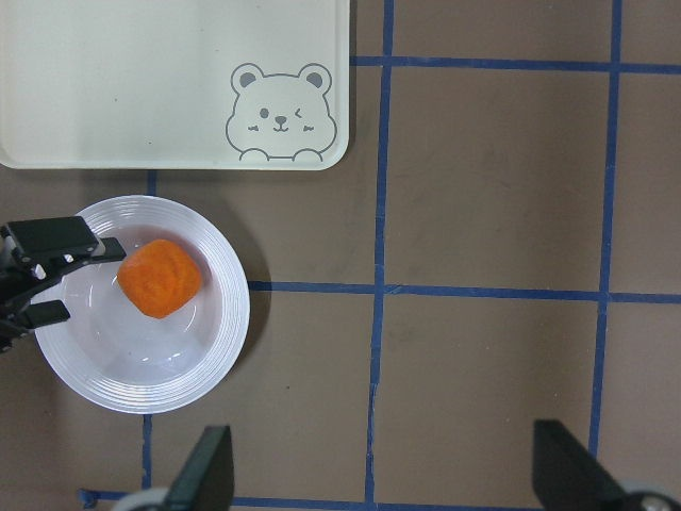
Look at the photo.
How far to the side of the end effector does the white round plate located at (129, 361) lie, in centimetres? left 23.8 centimetres
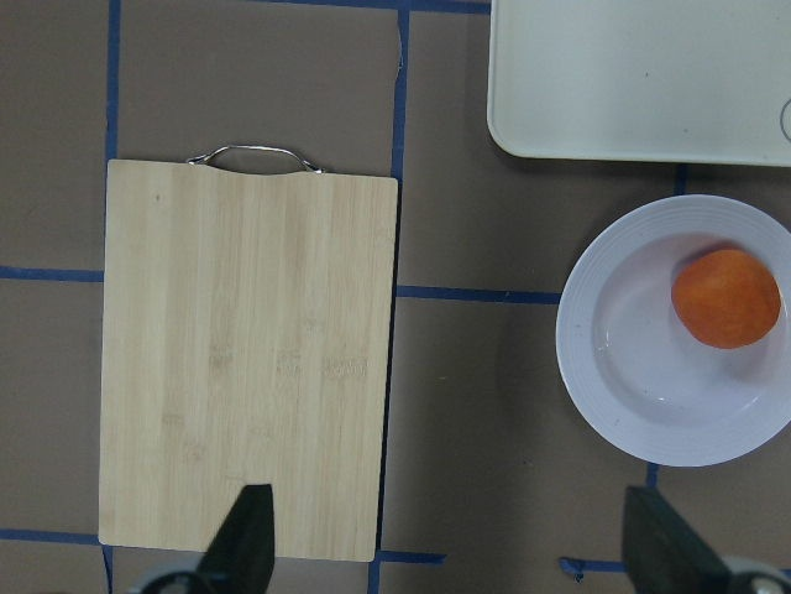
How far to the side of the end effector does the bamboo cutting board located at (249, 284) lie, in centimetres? left 14.2 centimetres
